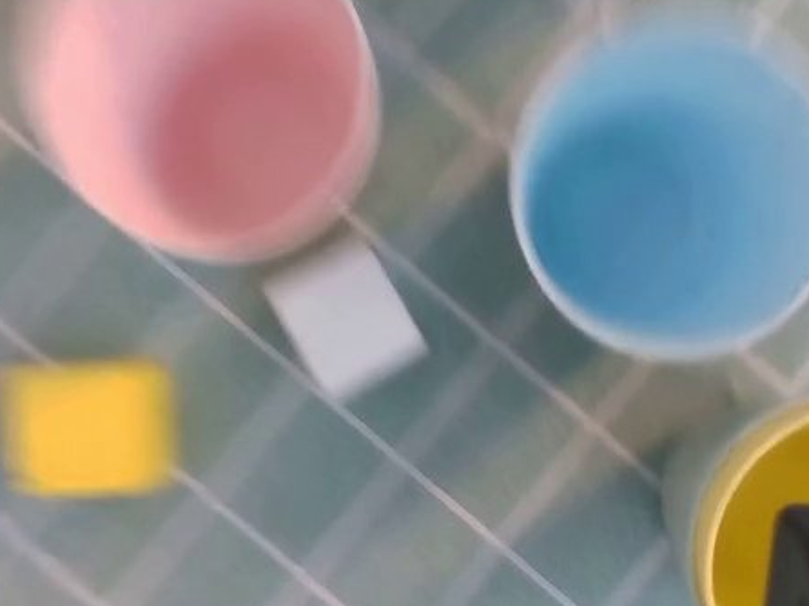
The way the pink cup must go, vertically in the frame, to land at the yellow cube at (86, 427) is down.
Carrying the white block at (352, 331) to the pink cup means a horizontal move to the left in the frame.
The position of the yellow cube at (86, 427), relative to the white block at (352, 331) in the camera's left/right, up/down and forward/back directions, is 75 mm left, 27 mm down and 4 mm back.
